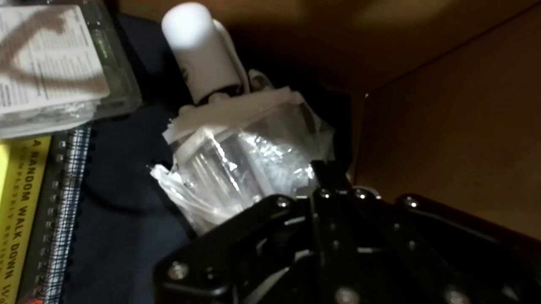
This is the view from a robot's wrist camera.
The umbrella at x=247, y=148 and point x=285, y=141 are 1.0 inches apart.
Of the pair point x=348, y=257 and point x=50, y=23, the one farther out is point x=50, y=23.
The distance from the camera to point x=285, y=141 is 7.7 inches.
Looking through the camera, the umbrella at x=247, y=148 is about 7.7 inches away.
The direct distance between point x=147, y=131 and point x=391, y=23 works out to 7.4 inches.
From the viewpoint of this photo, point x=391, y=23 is 8.1 inches away.
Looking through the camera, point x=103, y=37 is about 7.4 inches away.
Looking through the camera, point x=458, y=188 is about 7.2 inches away.
